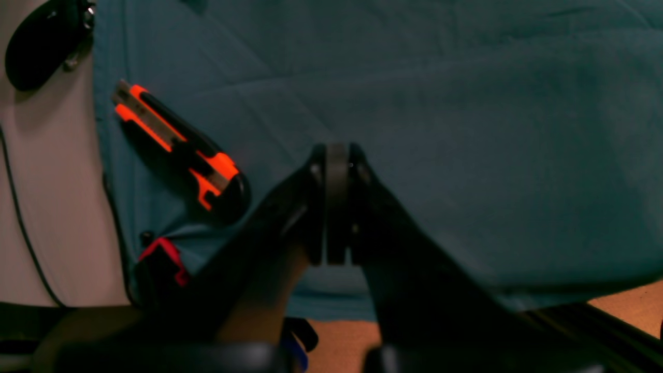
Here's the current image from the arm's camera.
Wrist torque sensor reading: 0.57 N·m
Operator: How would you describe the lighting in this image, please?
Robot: Rather dim and dark.
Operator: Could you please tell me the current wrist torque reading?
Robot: 0.57 N·m
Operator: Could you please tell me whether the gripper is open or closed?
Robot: The gripper looks closed or very nearly closed.
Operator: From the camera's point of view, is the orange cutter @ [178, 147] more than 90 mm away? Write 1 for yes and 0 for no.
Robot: 1
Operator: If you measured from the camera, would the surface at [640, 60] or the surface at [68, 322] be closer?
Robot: The surface at [640, 60]
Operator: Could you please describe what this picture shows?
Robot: A dark gripper reaches over a teal cloth on which an orange and black utility knife lies, with a few other small items around the edges.
